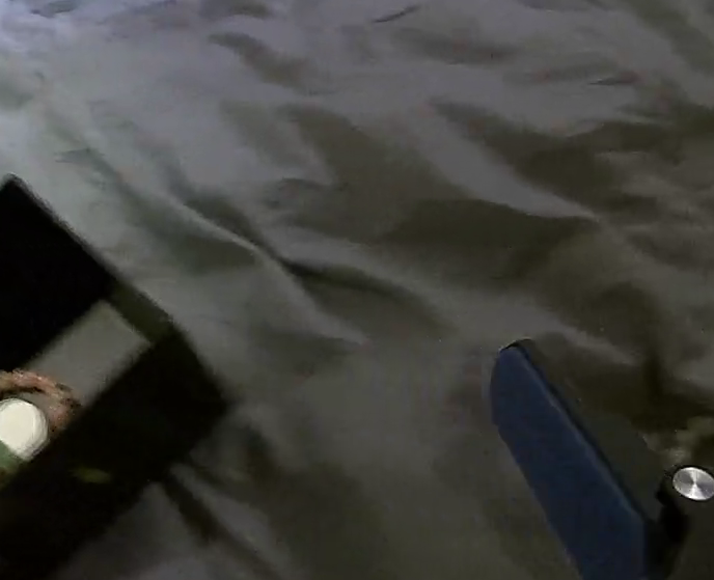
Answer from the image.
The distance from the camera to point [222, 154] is 30 cm.
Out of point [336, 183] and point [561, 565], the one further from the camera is point [336, 183].
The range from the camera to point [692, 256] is 24 cm.
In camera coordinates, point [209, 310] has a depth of 27 cm.
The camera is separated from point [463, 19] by 34 cm.
